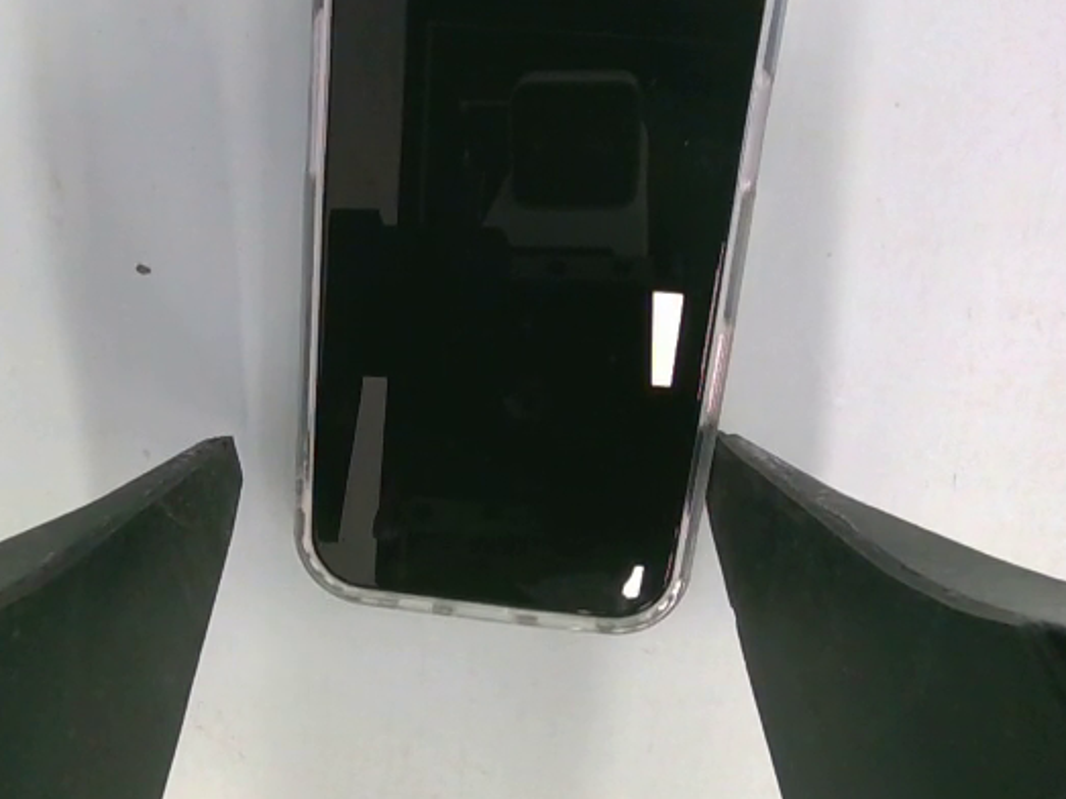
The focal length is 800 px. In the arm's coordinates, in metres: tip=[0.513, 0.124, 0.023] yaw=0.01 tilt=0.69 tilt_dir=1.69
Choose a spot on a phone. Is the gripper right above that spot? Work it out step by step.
Phone: pixel (547, 27)
Spot straight below the gripper: (474, 443)
Error right in the picture ≈ 0.014 m
Error up in the picture ≈ 0.072 m
Picture right, in the arm's axes = (cos(yaw), sin(yaw)) = (cos(0.01), sin(0.01)) = (1.000, 0.010)
Picture up, in the arm's axes = (-sin(yaw), cos(yaw)) = (-0.010, 1.000)
Move = error right * picture right + error up * picture up = 0.014 * (1.000, 0.010) + 0.072 * (-0.010, 1.000) = (0.013, 0.072) m
Goal = tip + move = (0.513, 0.124) + (0.013, 0.072) = (0.526, 0.196) m
Distance to move = sqrt(0.013^2 + 0.072^2) = 0.073 m
Lined up (within 0.02 m)? 0.073 >= 0.02, so no
